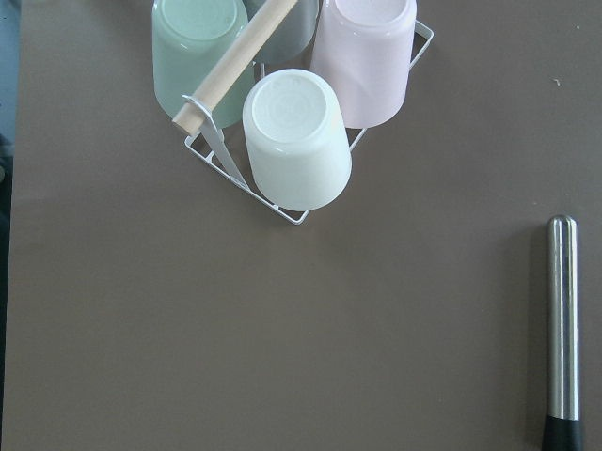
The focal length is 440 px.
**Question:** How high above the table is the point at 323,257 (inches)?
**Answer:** 0.0 inches

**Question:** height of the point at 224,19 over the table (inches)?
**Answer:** 6.3 inches

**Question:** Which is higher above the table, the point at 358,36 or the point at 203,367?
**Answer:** the point at 358,36

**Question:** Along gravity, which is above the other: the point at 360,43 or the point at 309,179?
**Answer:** the point at 360,43

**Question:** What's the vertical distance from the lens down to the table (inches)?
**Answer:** 15.8 inches

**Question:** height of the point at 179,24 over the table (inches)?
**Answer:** 6.5 inches

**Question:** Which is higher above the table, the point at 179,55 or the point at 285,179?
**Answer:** the point at 179,55

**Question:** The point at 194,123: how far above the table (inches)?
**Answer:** 6.9 inches

